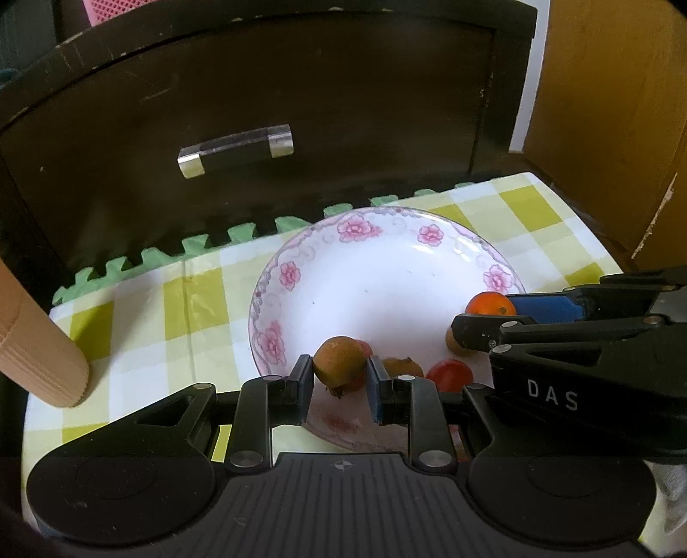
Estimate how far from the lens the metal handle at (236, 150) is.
8.6 inches
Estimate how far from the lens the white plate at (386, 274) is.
9.6 inches
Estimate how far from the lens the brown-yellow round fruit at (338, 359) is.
5.7 inches
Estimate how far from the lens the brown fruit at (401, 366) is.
6.9 inches
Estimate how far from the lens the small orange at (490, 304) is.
6.4 inches
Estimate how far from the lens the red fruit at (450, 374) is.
6.6 inches
